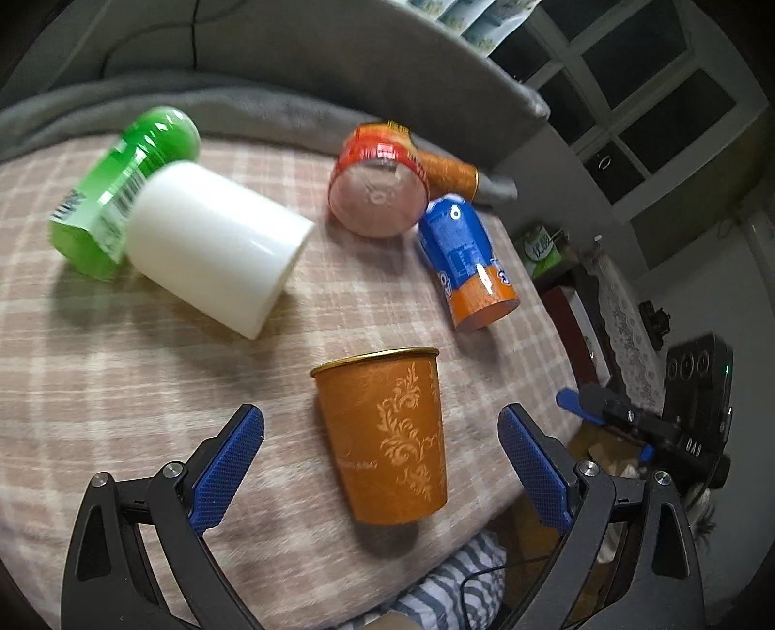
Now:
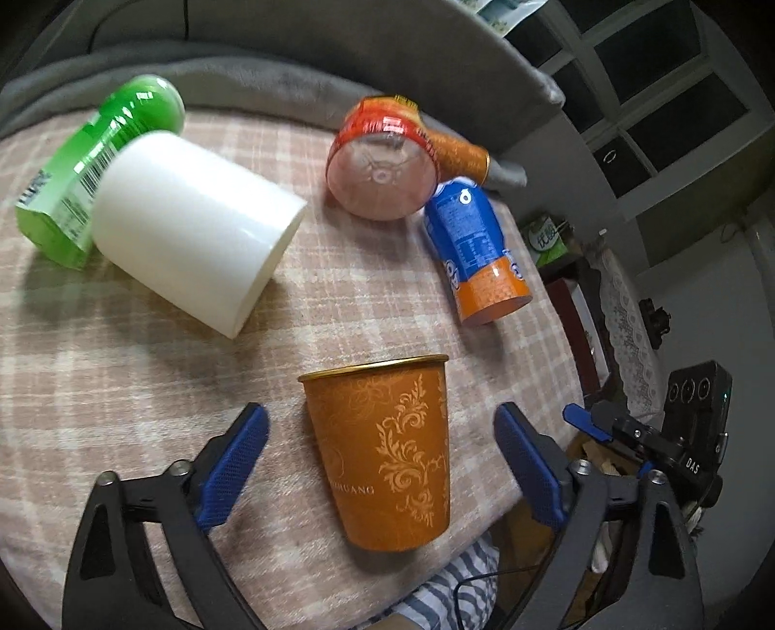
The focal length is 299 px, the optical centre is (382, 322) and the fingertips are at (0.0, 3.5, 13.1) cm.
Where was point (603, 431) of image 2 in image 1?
[594, 416]
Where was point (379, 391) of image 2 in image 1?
[378, 376]
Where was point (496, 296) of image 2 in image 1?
[485, 301]
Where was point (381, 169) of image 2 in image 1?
[378, 191]
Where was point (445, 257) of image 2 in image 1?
[439, 268]
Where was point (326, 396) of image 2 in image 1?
[333, 384]
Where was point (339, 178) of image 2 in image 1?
[340, 200]
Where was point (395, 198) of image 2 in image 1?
[390, 217]
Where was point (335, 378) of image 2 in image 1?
[340, 367]
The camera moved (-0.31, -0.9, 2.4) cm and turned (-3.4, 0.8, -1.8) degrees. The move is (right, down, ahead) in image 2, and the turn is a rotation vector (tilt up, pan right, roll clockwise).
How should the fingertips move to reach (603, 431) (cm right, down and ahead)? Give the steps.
In image 1: (594, 416)
Lens distortion: too large to triangulate
Depth ~ 14.8 cm
Right of the camera ~ 14.7 cm
Down from the camera ~ 7.2 cm
From the fingertips = (right, down, depth) - fingertips = (14.7, 7.2, 14.8) - (0.0, 3.5, 13.1) = (14.7, 3.7, 1.7) cm
Between the fingers? no
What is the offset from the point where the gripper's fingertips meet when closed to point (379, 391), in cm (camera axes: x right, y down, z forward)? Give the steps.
In image 1: (378, 376)
Lens distortion: small
Without the rotation = (378, 376) rotated by (3.4, -0.8, 1.8) degrees = (372, 358)
Shift in y = 358 - 391 = -33 px
Pixels from centre = 358 - 322 = 36 px
Depth = (focal length * move down - pixels from centre * move ahead) / shift = (299 * (-0.9) - 36 * 2.4) / (-33) = (-269.1 - 86.4) / (-33) = -355.5 / (-33) = 10.8 cm
Right of the camera = (x - centre x) * depth / focal length = (379 - 382) * 10.8 / 299 = -0.1 cm
Down from the camera = (y - centre y) * depth / focal length = (391 - 322) * 10.8 / 299 = 2.5 cm
From the fingertips = (right, down, depth) - fingertips = (-0.1, 2.5, 10.8) - (0.0, 3.5, 13.1) = (-0.1, -1.0, -2.3) cm
Between the fingers? maybe
